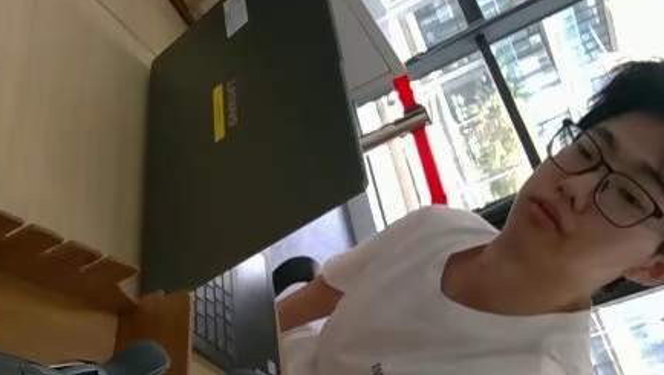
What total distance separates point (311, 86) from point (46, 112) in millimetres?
216

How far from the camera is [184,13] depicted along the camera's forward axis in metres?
0.860

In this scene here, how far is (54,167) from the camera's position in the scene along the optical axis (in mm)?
496

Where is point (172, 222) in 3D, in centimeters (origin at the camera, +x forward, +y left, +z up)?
(55.4, 13.8, -3.0)

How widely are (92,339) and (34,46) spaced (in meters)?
0.270

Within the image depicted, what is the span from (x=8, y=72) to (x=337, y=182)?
0.891 ft

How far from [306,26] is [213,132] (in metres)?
0.119

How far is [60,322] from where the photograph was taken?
38.7 cm

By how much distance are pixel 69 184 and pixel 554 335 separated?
503 millimetres

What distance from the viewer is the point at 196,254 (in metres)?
0.513

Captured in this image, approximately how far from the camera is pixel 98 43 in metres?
0.636

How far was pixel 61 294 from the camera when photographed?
0.394 metres

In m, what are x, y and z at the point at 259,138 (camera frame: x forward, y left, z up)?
(0.530, 0.060, 0.039)

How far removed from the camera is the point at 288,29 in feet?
1.866

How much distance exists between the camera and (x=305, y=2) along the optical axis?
0.571 metres

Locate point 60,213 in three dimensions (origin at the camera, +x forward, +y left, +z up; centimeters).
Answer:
(48.2, 20.9, -1.9)

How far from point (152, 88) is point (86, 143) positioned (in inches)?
5.89

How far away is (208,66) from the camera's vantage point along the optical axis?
2.060ft
